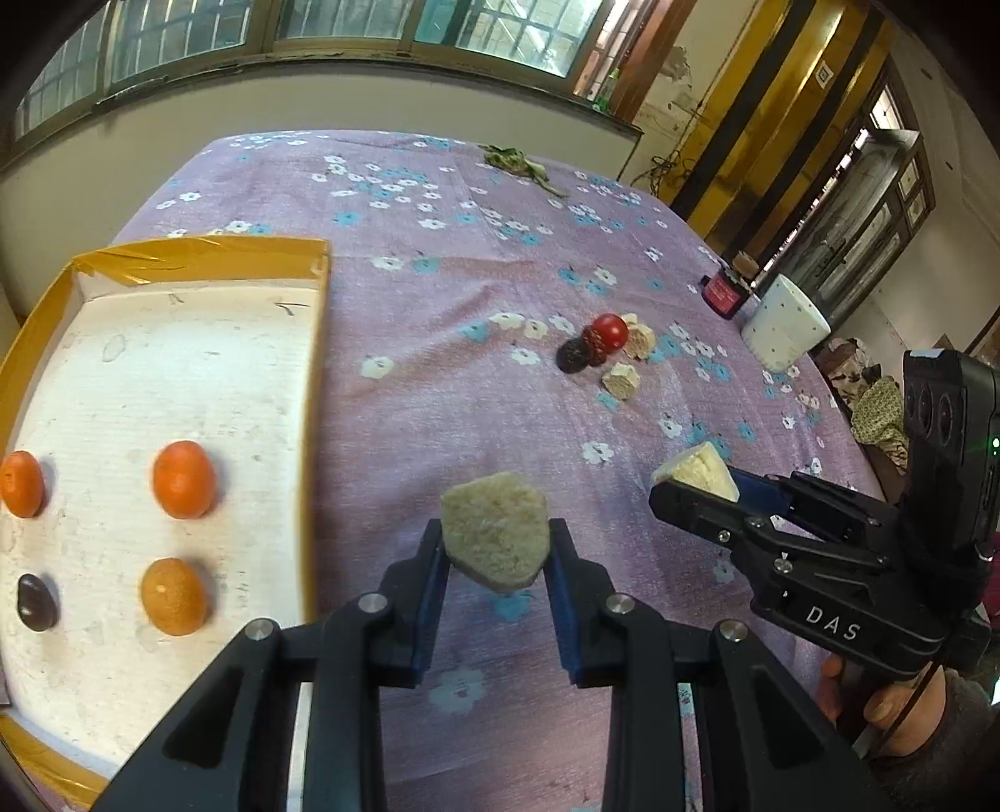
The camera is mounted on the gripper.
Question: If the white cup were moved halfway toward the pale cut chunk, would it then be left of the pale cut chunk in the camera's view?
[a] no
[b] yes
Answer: a

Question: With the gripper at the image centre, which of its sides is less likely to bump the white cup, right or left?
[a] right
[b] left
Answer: b

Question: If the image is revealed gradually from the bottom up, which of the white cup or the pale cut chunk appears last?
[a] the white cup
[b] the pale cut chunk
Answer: a

